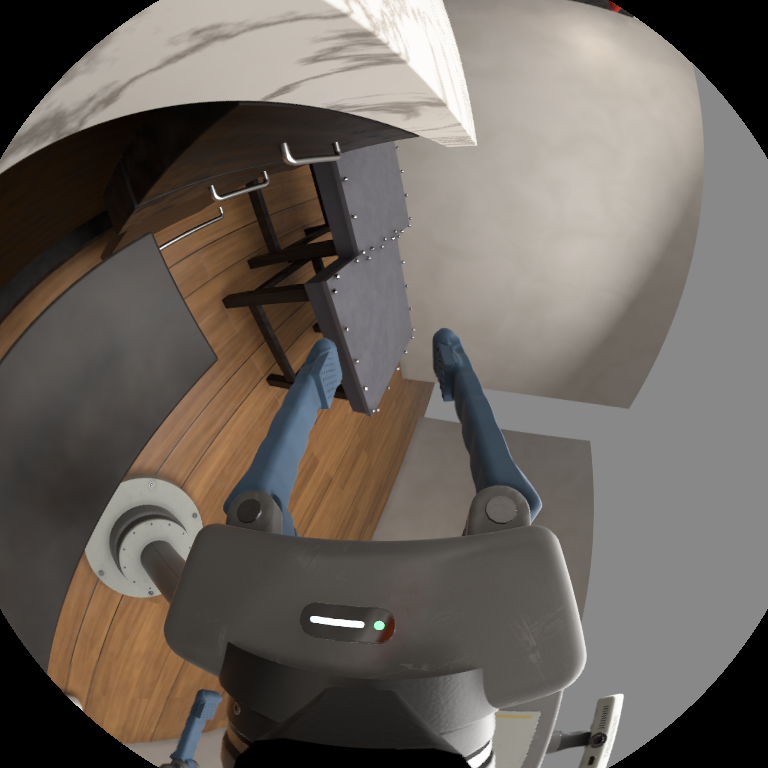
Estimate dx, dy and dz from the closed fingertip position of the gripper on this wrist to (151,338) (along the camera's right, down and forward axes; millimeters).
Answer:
(-107, -3, -87)

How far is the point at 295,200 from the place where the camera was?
112.9 centimetres

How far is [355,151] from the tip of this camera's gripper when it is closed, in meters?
0.848

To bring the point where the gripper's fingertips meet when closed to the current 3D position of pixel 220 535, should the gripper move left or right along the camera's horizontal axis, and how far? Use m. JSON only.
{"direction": "left", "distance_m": 0.044}

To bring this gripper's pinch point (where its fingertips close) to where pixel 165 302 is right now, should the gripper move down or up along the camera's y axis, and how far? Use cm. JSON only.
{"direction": "up", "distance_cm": 2.0}

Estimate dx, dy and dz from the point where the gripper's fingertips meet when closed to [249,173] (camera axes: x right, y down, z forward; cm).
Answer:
(-23.5, -34.8, 14.8)

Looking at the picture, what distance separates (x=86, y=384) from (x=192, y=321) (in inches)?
2.48

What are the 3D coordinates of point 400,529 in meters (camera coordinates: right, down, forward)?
(0.197, 1.737, 2.878)

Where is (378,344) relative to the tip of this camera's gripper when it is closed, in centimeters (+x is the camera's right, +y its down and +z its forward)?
(-2.1, -12.8, 81.1)

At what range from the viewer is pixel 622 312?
1531 mm

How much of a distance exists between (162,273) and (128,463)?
3.52 inches

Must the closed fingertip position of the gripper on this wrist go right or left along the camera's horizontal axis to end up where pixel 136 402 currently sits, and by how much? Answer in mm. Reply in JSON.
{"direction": "left", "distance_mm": 113}

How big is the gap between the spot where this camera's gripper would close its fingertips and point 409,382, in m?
3.202

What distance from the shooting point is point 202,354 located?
4.63 inches

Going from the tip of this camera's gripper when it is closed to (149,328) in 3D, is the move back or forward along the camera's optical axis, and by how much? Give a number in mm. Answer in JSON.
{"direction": "back", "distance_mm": 89}

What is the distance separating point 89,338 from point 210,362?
2.71 inches

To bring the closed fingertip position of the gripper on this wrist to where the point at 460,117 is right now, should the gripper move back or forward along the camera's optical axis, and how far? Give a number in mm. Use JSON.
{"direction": "forward", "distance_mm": 41}

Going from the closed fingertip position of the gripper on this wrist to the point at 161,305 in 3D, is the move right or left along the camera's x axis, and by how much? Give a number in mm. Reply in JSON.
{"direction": "left", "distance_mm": 104}

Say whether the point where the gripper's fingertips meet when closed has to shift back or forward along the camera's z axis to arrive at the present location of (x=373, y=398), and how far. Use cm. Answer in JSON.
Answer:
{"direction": "forward", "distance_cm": 83.1}

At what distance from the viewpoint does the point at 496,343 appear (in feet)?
7.518
